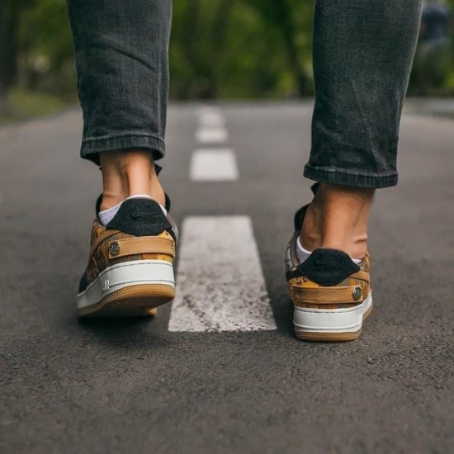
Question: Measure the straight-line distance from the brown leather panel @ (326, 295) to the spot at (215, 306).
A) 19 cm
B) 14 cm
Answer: A

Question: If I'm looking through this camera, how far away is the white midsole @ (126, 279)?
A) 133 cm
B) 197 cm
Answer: A

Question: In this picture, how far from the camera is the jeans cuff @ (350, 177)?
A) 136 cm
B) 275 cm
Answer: A

